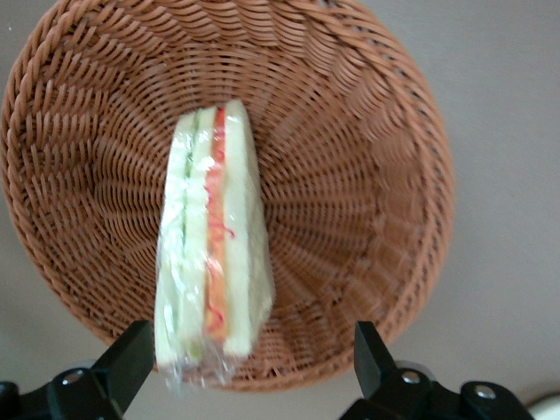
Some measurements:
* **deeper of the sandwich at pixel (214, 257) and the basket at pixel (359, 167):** The basket.
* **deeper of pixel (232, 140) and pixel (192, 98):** Pixel (192, 98).
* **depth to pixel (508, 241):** 26.0 centimetres.
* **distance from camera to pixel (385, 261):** 24.5 centimetres.
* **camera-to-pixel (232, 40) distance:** 22.3 centimetres.
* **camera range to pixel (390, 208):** 23.5 centimetres.
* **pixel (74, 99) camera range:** 23.2 centimetres.
